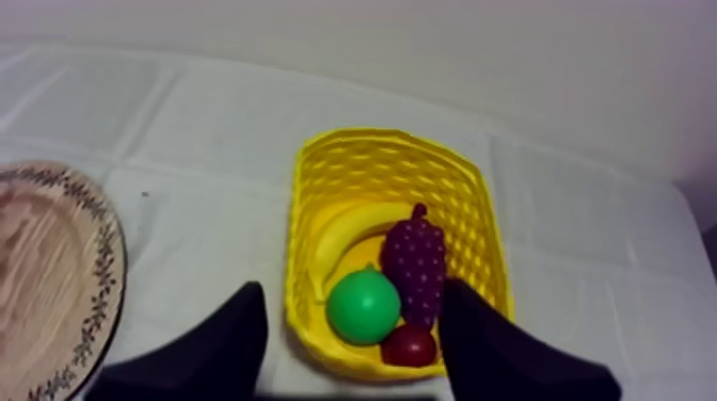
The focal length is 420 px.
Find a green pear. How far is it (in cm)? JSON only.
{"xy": [363, 305], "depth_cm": 32.3}
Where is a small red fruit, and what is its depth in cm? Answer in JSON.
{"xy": [408, 345], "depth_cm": 31.3}
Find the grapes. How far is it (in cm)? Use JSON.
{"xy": [414, 261], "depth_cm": 36.9}
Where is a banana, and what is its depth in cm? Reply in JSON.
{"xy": [341, 235], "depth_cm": 38.4}
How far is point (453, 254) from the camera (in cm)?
39.7
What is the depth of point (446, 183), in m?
0.406
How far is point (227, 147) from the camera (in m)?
0.450
